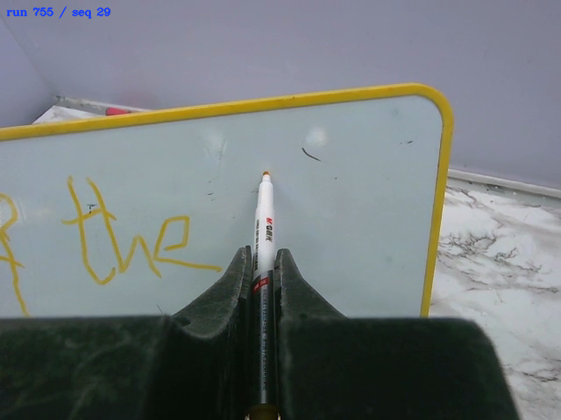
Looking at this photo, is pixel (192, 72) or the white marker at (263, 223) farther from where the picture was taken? pixel (192, 72)
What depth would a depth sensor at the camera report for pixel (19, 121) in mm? 653
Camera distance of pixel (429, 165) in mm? 200
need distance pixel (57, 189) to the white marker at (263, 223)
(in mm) 129
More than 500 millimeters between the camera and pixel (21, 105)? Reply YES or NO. YES
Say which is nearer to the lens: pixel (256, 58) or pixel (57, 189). pixel (57, 189)
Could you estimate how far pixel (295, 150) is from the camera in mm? 195
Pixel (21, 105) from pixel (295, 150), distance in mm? 703
